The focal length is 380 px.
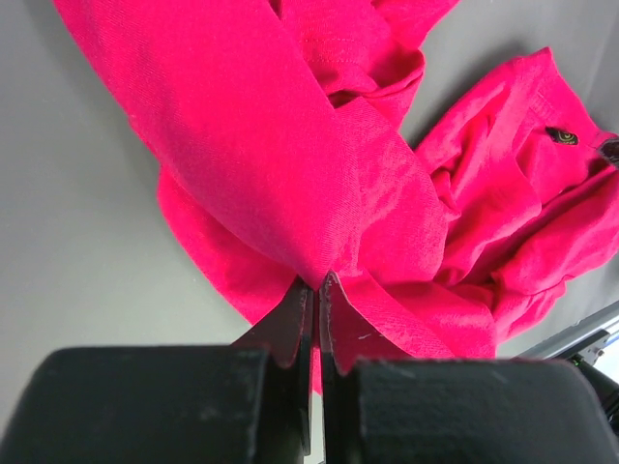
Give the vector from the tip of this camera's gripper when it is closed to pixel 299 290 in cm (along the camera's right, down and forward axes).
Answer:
(-0.6, -0.1, -2.9)

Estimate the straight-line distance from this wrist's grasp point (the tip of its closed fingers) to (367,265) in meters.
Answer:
0.05

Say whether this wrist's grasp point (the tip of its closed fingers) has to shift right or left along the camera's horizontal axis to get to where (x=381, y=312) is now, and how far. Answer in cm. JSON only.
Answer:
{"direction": "right", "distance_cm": 3.0}

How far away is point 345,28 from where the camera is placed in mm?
149

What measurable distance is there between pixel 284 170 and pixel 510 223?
177 mm

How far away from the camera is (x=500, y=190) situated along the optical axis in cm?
24.2

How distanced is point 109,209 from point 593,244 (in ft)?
1.16

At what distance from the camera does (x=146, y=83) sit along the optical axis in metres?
0.11

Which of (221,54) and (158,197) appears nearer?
(221,54)

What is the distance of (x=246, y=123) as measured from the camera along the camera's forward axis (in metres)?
0.12

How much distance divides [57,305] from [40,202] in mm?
48

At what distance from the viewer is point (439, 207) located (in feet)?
0.62

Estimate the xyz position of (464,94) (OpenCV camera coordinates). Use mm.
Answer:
(83, -77, 208)

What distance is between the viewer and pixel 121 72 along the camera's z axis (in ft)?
0.36

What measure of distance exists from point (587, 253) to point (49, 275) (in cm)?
37.6

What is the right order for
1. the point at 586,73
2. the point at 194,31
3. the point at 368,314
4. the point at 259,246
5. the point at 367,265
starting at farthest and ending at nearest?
the point at 586,73
the point at 367,265
the point at 368,314
the point at 259,246
the point at 194,31

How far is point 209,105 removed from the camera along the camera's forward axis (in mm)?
120

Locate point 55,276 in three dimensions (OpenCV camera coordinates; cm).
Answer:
(-10.8, 1.9, 15.6)

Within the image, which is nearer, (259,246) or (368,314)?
(259,246)

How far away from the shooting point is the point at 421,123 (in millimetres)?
214

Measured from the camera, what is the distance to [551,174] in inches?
11.14

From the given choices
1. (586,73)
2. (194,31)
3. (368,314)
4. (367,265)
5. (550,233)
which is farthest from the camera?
(550,233)

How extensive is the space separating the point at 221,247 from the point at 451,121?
5.59 inches

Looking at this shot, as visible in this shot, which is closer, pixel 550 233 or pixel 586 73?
pixel 586 73

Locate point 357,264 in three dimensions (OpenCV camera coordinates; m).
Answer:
(0.020, 0.015, 0.178)

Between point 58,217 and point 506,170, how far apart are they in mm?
244

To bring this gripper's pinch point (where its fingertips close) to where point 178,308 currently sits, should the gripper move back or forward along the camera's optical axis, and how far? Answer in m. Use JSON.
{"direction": "forward", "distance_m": 0.042}
